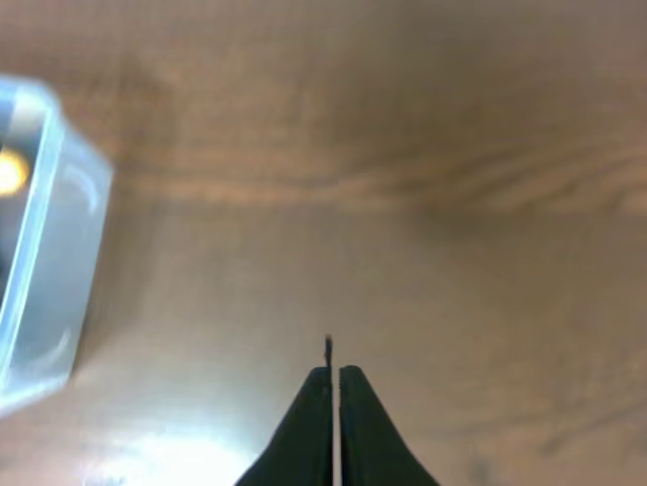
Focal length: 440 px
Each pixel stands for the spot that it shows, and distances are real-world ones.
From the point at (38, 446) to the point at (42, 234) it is 166 millimeters.
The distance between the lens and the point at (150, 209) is 333 millimeters.
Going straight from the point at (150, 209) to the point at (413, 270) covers 203 millimeters.
